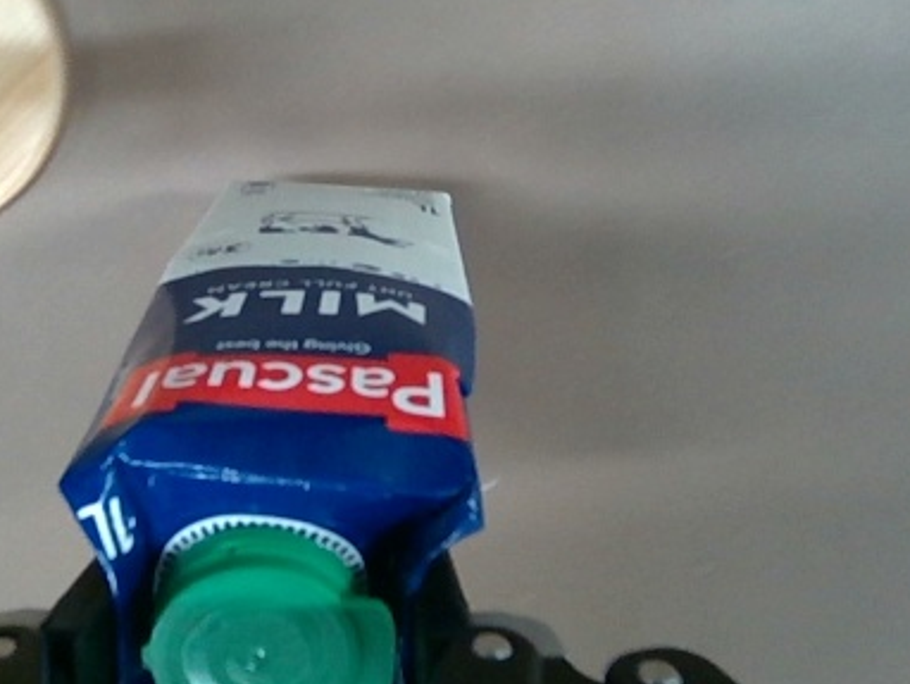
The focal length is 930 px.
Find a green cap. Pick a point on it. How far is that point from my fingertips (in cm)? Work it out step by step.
Where the fingertips would meet: pixel (276, 604), depth ~ 16.4 cm
Green cap: pixel (270, 644), depth ~ 12.8 cm
Ahead = object depth - fingertip depth = 12.8 - 16.4 = -3.6 cm
Right of the fingertips ~ 0.1 cm
Down from the fingertips ~ -0.8 cm
Total distance = sqrt(ahead**2 + right**2 + down**2) = sqrt((-3.6)**2 + 0.1**2 + (-0.8)**2) = 3.7 cm
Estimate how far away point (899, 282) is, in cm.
36.7
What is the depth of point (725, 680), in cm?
10.9
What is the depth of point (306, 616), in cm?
12.7
